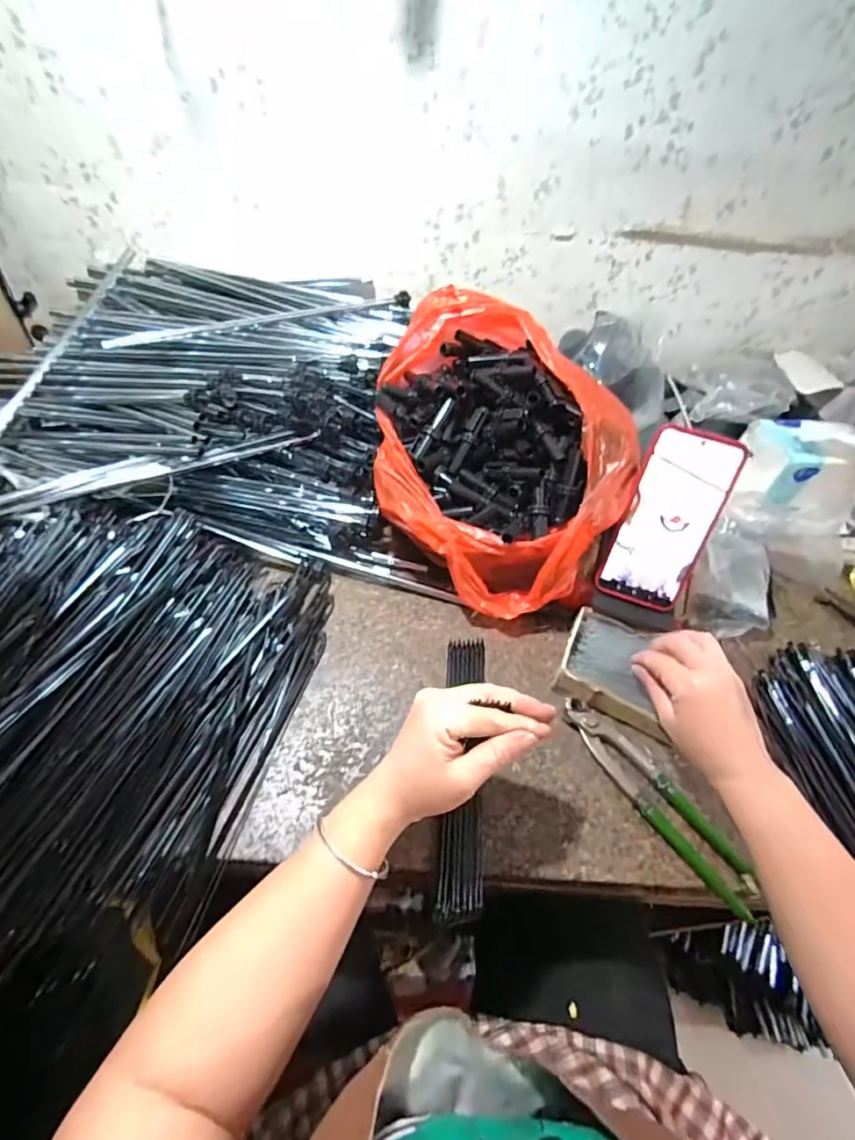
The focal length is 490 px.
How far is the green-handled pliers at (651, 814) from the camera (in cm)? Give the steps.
Edges: (564, 704), (751, 912)
Actual size parallel to the image plane ≈ 23.9 cm
Size in pixels = sqrt((751 - 564)^2 + (912 - 704)^2) = 280 px
Depth = focal length * actual size / size in pixels = 490 * 23.9 / 280 = 41.8 cm
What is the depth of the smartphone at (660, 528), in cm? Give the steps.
Edges: (708, 432), (624, 622)
Actual size parallel to the image plane ≈ 19.0 cm
Size in pixels = sqrt((708 - 624)^2 + (622 - 432)^2) = 208 px
Depth = focal length * actual size / size in pixels = 490 * 19.0 / 208 = 44.8 cm
